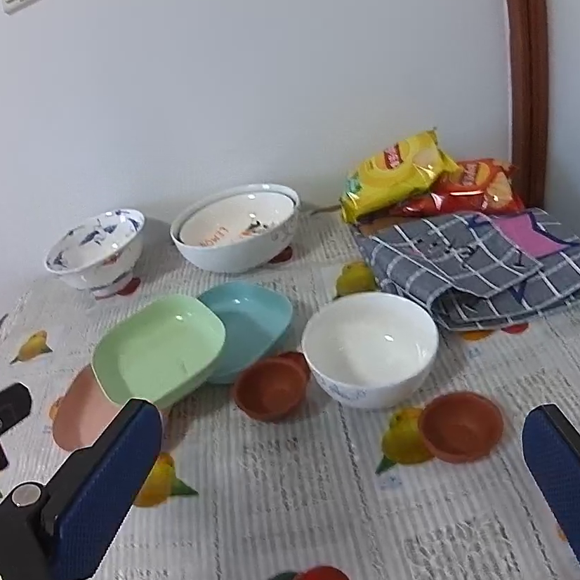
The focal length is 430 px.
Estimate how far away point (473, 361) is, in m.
0.421
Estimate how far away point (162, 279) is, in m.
0.622
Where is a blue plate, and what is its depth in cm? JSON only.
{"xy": [256, 315], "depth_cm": 51.7}
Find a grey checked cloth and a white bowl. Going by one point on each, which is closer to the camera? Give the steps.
Grey checked cloth: at (479, 271), depth ≈ 49.2 cm
White bowl: at (369, 347), depth ≈ 43.5 cm
Comparison: 43.5 < 49.2
Answer: white bowl
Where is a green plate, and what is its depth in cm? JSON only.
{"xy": [163, 350], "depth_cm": 43.9}
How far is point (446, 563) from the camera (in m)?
0.264
